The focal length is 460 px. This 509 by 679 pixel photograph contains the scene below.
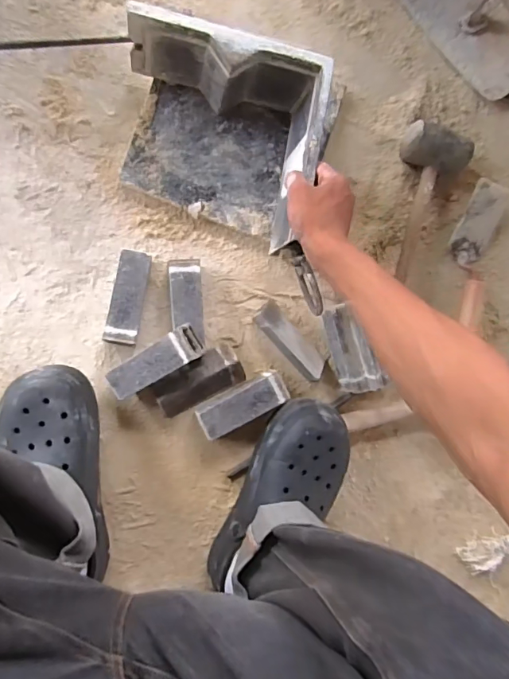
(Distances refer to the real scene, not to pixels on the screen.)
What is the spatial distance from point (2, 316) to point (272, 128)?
43.1cm

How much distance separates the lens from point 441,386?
0.36 m

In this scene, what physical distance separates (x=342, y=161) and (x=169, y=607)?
23.15 inches

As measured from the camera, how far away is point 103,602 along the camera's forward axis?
400mm

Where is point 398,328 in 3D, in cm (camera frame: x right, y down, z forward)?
(12.1, -1.0, 39.9)

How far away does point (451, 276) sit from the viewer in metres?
0.70

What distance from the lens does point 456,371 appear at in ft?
1.17

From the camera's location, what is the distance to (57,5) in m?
0.57

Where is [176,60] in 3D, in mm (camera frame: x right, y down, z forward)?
(-96, -339, 542)

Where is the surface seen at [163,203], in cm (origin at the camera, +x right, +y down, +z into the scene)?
(-12.2, -18.2, 60.2)

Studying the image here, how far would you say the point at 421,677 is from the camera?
251 mm

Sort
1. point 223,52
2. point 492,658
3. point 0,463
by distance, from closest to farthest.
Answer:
point 492,658 → point 0,463 → point 223,52

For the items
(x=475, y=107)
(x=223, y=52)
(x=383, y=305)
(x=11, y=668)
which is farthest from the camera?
(x=475, y=107)

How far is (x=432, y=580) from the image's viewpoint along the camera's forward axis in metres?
0.31

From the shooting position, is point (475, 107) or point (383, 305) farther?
point (475, 107)

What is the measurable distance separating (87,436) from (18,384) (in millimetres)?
95

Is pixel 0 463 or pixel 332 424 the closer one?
pixel 0 463

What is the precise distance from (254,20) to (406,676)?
736mm

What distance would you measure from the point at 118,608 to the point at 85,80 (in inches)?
23.95

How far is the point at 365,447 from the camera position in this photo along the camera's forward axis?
2.209 feet

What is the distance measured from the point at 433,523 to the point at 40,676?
0.58m

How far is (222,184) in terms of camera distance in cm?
60.8

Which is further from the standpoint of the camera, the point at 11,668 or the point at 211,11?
the point at 211,11
